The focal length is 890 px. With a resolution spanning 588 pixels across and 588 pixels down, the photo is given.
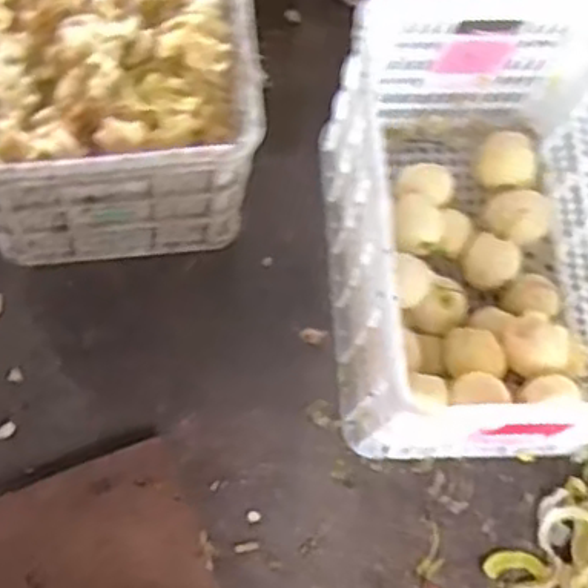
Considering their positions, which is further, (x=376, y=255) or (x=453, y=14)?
(x=453, y=14)

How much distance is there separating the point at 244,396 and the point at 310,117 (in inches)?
19.88

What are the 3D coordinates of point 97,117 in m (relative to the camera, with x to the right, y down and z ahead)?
(-0.228, -0.204, 1.018)

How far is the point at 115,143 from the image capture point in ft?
3.252

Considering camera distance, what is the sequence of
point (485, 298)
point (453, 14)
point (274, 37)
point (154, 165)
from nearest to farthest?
1. point (154, 165)
2. point (453, 14)
3. point (485, 298)
4. point (274, 37)

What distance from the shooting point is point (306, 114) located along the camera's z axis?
4.808ft

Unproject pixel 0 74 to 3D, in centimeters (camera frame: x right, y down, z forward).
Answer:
(-33.9, -25.3, 100.7)

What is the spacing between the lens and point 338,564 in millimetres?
1144

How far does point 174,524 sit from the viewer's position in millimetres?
1113

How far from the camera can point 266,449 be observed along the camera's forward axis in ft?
3.891

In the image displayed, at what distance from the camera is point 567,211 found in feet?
4.190

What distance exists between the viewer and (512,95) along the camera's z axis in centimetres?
130.2

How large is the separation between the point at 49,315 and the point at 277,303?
12.40 inches

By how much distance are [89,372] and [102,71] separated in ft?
1.335

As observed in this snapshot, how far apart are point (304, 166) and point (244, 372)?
0.303 m

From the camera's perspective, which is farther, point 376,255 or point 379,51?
point 379,51

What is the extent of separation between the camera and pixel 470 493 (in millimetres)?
1197

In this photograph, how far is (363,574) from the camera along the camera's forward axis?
3.748ft

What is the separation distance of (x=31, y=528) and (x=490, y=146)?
0.807m

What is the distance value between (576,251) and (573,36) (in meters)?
0.277

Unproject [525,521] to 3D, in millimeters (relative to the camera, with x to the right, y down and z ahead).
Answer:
(303, 301, 1197)

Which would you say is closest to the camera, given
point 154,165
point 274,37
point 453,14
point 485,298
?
point 154,165

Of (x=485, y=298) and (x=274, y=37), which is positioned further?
(x=274, y=37)
